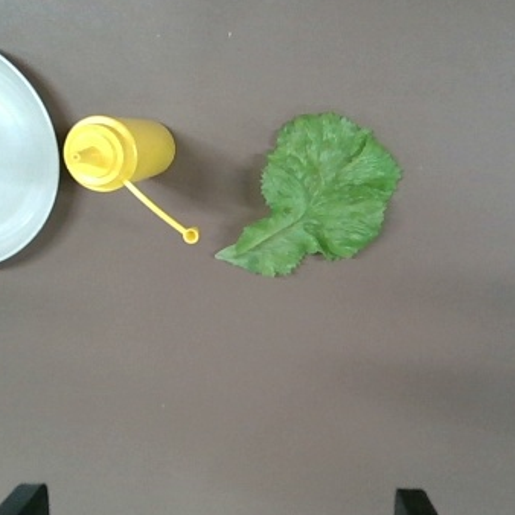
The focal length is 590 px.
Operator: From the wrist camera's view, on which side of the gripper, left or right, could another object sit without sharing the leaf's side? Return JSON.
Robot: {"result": "left"}
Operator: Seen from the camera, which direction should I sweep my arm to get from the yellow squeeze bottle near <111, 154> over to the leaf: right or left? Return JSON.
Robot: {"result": "right"}
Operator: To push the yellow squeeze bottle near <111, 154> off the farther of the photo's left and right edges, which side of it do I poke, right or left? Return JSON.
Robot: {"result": "left"}
